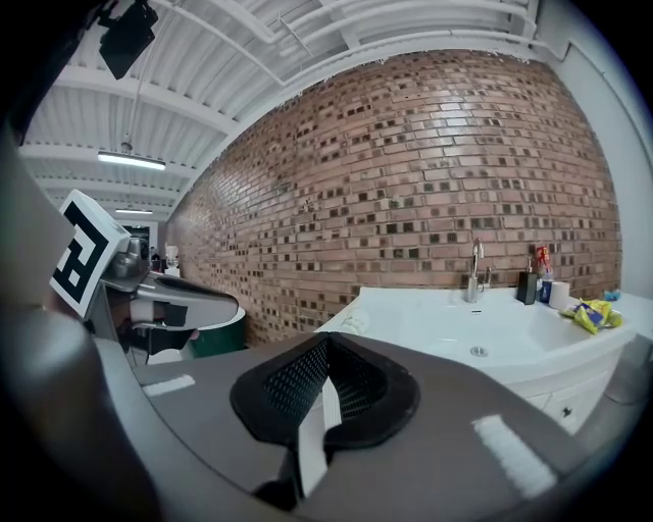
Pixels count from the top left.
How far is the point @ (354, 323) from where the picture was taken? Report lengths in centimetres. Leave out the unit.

34.8

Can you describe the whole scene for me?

A white sink with a metal faucet stands against a brick wall, with a few bottles and a yellow packet on its right side. The ceiling is white and corrugated, with pipes and strip lights. A dark gripper fills the foreground, and a black-and-white marker is at the left.

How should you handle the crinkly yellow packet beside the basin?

Grip it gently, without squeezing hard.

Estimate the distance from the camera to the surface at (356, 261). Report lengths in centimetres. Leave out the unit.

79.3

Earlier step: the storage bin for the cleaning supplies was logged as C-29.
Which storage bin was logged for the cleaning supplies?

The cleaning supplies' storage bin was logged as C-29.

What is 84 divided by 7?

It's 12.

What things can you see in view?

Sink, faucet, bottles, yellow packet, brick wall, lights, black-and-white marker.

